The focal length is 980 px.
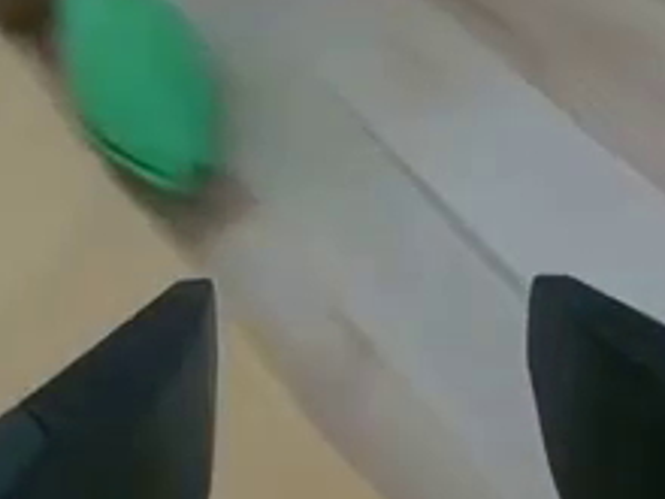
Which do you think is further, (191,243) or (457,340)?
(191,243)

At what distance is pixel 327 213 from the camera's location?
0.314m

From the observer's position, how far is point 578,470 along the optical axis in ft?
0.316

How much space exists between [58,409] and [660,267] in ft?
0.717

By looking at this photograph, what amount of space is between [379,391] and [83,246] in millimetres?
118

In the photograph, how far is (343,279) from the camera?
0.992 ft

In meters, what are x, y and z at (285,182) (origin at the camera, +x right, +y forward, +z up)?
(-0.016, 0.325, 0.022)

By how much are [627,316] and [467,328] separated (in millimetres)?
185

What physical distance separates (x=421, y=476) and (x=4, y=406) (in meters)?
0.142

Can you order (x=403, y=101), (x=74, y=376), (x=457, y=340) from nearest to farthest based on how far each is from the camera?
(x=74, y=376)
(x=457, y=340)
(x=403, y=101)

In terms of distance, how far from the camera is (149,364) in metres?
0.083

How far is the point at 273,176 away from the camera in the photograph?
328 millimetres

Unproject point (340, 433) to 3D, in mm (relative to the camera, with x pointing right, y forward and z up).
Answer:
(2, 284, -51)

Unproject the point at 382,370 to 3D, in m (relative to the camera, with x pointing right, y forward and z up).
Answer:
(0.014, 0.286, -0.034)

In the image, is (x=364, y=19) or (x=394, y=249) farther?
(x=364, y=19)

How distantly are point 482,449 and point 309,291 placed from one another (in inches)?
2.84

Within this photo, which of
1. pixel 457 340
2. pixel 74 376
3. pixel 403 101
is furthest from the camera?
pixel 403 101

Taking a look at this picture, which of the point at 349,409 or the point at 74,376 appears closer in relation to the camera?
the point at 74,376

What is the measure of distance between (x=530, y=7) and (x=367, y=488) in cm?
15.7

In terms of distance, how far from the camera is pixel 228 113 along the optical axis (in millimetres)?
347

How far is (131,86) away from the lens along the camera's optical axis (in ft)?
1.037

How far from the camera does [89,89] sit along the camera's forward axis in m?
0.325

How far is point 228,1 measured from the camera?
36.9 cm
